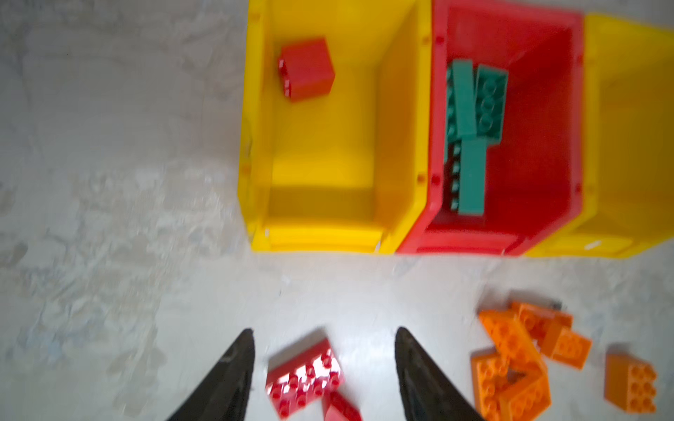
If you pan a magnifier upward starting at the photo's bottom edge, which of the green brick seen at (492, 78) or the red lego seen at (310, 376) does it pass over first?
Answer: the red lego
Pushed sideways the short way to the frame's border, which border does the green brick seen at (492, 78) hit, right or left?
Answer: right
A curtain drawn across the picture starting from the left side would cover which first, the red lego seen at (310, 376) or the green brick seen at (492, 78)?
Answer: the red lego
Which image half, right or left, should the arm drop a lid in so it is on the other side from the red bin seen at (527, 40)?
Answer: left
